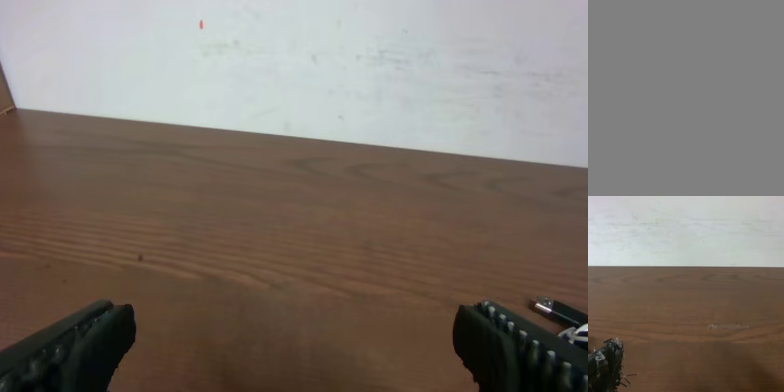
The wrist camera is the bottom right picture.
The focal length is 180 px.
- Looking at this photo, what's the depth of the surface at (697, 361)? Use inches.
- approximately 11.3 inches
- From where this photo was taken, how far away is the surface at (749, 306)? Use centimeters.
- approximately 40.8 centimeters
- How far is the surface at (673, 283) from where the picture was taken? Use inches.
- approximately 20.5 inches
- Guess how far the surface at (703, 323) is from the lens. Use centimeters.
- approximately 36.5 centimeters
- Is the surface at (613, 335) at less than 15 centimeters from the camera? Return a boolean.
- false
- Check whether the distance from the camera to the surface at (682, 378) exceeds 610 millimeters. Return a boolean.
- false
